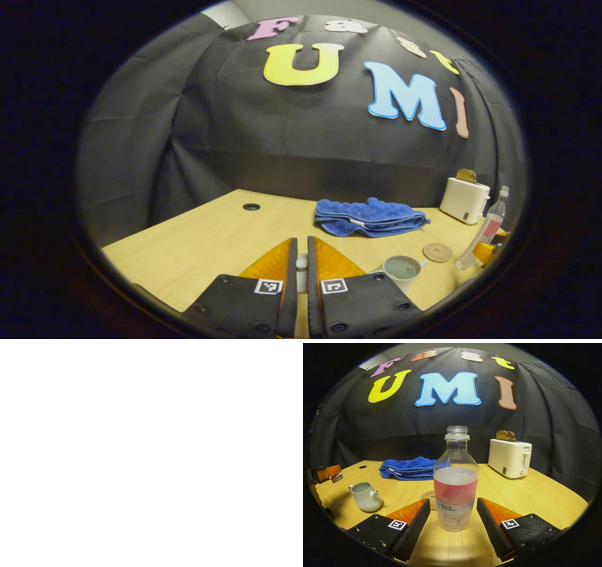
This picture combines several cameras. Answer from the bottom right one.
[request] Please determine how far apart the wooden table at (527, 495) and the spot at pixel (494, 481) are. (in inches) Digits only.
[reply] 5.7
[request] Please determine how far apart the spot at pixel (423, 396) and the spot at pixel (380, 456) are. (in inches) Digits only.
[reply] 20.2
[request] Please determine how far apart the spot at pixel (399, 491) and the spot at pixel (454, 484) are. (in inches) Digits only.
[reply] 10.2
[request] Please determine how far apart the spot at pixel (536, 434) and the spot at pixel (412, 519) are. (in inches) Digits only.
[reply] 31.4
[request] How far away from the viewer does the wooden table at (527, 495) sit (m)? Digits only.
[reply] 0.219
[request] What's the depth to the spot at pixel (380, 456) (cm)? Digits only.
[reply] 55.3
